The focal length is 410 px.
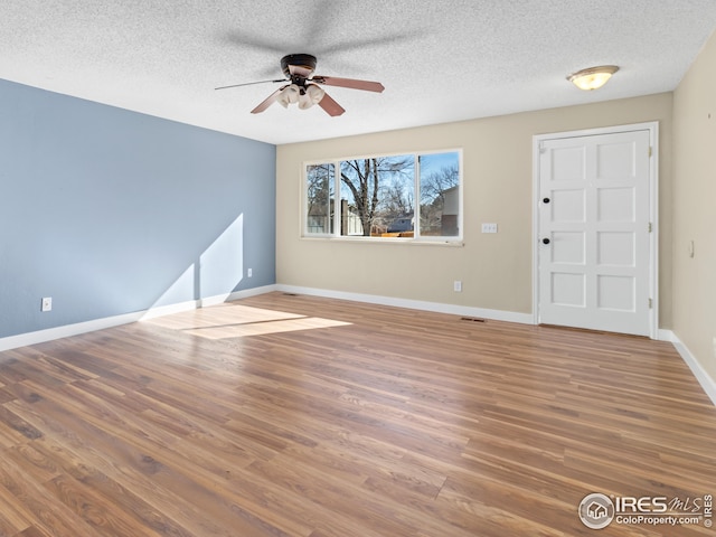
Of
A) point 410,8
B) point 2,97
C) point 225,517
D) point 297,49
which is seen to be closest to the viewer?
point 225,517

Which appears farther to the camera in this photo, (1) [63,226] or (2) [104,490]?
(1) [63,226]

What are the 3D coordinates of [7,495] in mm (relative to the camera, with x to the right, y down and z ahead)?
(-1461, 944, 1694)

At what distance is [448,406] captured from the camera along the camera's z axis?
101 inches

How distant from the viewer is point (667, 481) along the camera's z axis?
1.80 m

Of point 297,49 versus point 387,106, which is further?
point 387,106

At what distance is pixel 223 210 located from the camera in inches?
230

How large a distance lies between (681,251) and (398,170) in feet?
10.9

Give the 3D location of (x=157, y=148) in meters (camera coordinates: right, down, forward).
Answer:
(-2.42, -1.45, 4.90)

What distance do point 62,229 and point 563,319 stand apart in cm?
534

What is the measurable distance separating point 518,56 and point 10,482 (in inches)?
157

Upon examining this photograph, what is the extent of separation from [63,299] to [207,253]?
1.86m

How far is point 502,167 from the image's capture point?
4789mm

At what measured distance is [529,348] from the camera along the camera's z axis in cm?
378

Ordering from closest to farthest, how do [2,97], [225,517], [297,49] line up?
[225,517] < [297,49] < [2,97]

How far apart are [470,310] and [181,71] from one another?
3988 millimetres

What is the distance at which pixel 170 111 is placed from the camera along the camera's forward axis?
4637mm

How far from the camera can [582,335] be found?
166 inches

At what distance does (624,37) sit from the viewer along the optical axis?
2.81m

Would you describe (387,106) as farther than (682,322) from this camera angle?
Yes

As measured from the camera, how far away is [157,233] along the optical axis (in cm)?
498

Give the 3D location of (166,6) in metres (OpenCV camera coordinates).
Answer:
(-1.15, -1.57, 2.44)

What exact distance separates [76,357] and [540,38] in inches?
174
